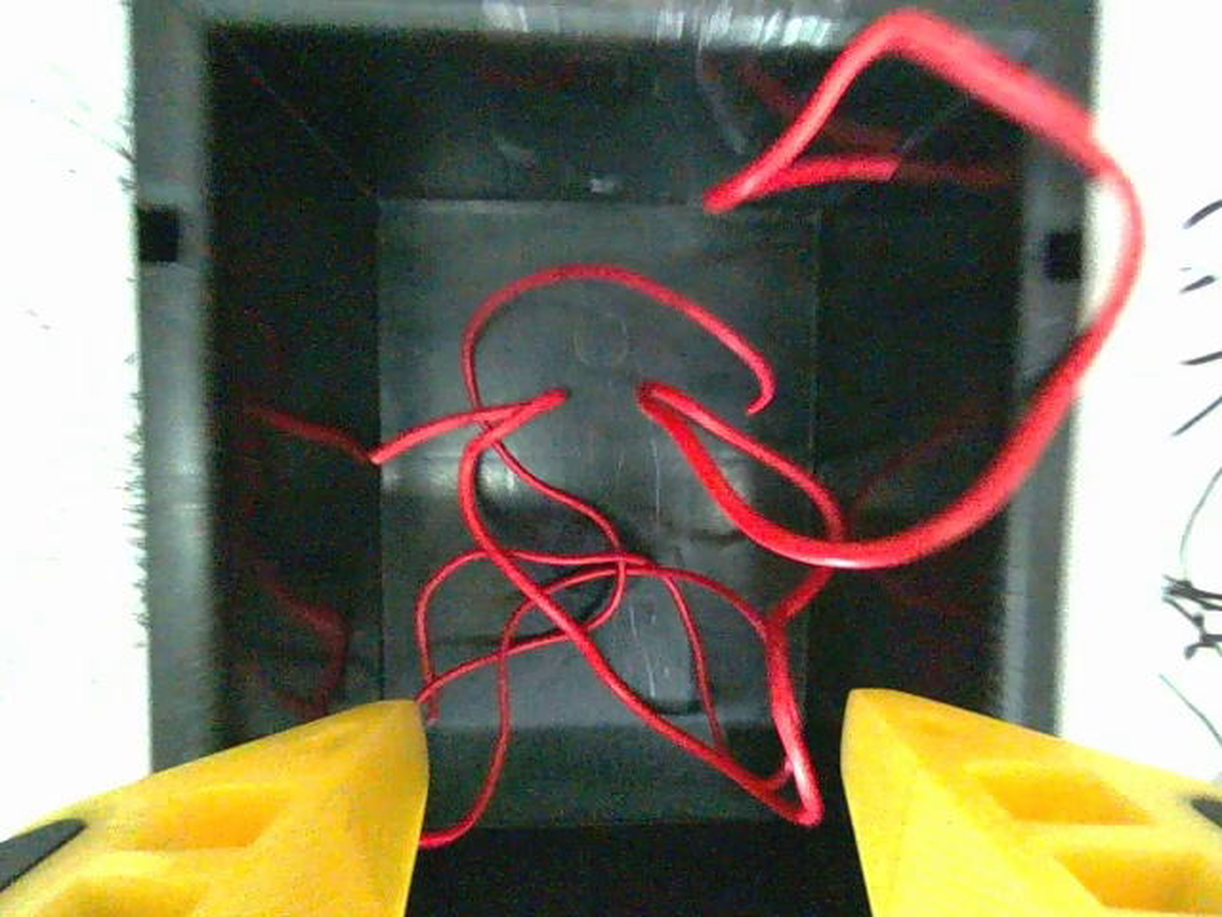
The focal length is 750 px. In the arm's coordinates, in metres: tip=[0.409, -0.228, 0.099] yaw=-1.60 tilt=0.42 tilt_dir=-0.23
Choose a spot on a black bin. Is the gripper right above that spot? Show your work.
Black bin: at (287, 287)
Where the gripper would land: (598, 595)
Gap right in the picture ≈ -0.049 m
Gap up in the picture ≈ 0.060 m
Picture right, in the arm's axes = (cos(yaw), sin(yaw)) = (cos(-1.60), sin(-1.60)) = (-0.029, -1.000)
Picture up, in the arm's axes = (-sin(yaw), cos(yaw)) = (1.000, -0.029)
Move = gap right * picture right + gap up * picture up = -0.049 * (-0.029, -1.000) + 0.060 * (1.000, -0.029) = (0.061, 0.047) m
Goal = tip + move = (0.409, -0.228) + (0.061, 0.047) = (0.470, -0.181) m
Distance to move = sqrt(0.061^2 + 0.047^2) = 0.077 m
Lined up (within 0.02 m)? 0.077 >= 0.02, so no
